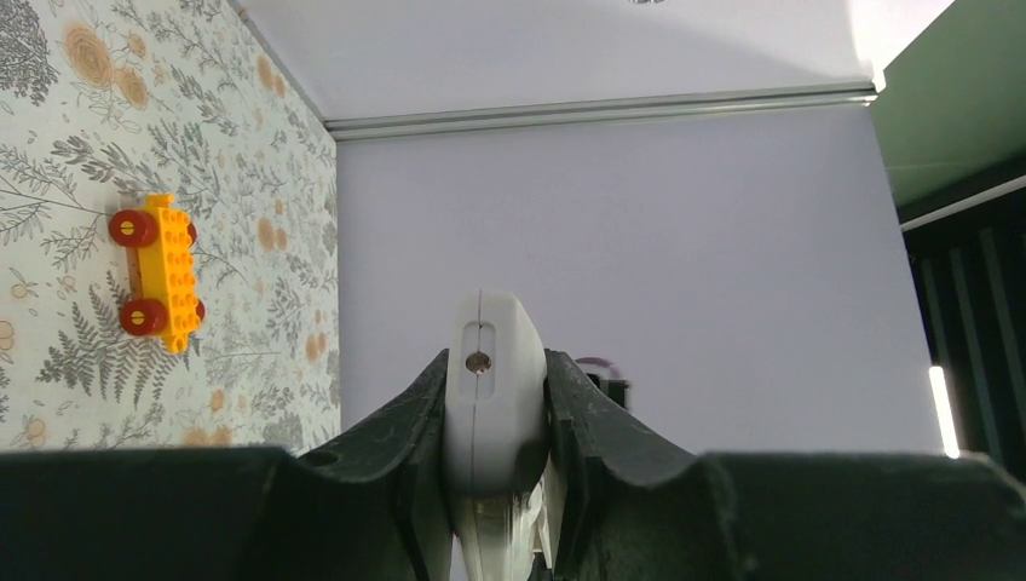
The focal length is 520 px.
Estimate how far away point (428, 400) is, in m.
0.10
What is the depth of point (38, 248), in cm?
30.9
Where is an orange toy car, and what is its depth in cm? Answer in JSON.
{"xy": [151, 229], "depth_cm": 37.3}
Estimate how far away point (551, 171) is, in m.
0.90
